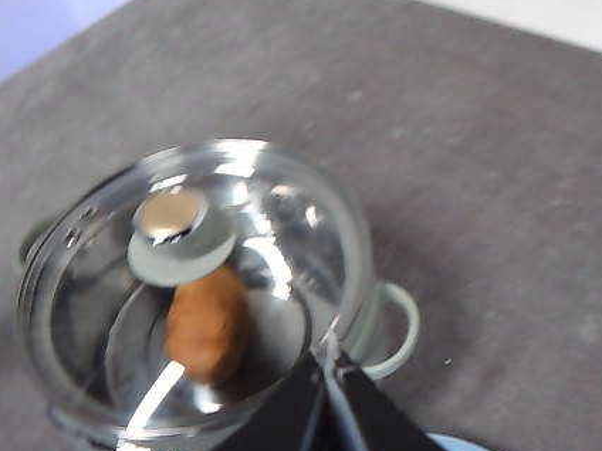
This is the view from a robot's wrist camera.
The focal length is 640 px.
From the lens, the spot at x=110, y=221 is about 19 inches away.
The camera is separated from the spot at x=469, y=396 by 19 inches.
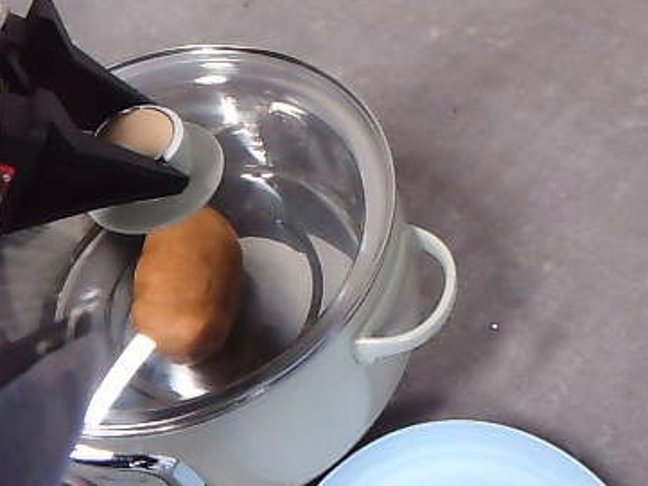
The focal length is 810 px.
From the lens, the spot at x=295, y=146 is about 20 inches away.
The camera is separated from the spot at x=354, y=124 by 17 inches.
